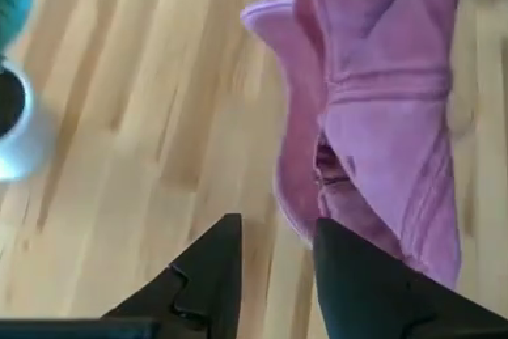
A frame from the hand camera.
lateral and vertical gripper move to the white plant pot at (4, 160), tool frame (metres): left 0.225 / down 0.067
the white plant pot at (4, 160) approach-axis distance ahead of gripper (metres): 0.253
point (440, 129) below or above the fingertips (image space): above
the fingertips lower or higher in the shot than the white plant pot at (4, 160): lower
